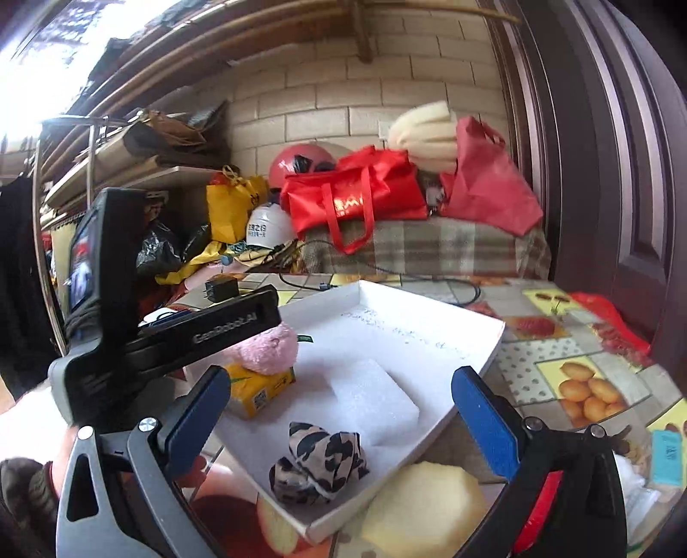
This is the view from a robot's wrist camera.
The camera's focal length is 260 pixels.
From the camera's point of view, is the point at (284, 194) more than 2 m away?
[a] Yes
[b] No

[b]

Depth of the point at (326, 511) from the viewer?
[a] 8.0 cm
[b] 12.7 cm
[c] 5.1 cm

[b]

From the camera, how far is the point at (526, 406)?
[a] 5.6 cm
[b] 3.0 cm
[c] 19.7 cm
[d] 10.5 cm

[c]

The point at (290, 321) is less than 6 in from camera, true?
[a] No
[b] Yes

[a]

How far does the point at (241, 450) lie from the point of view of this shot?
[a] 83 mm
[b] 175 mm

[b]

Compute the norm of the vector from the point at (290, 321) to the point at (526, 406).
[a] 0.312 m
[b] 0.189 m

[a]

